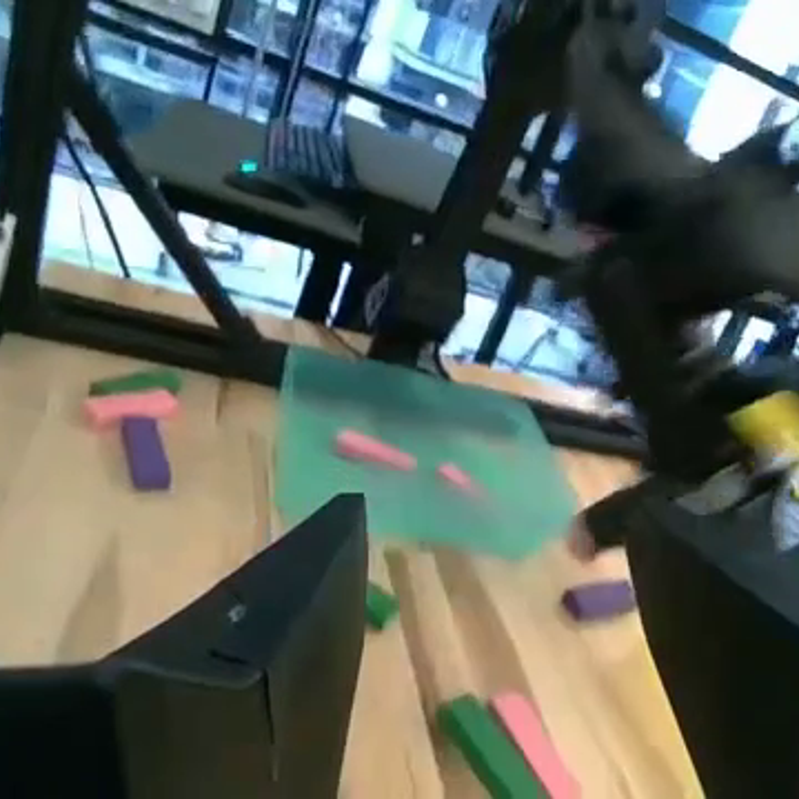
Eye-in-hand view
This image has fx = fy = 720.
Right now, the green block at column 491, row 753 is 0.36 m from the gripper tips.
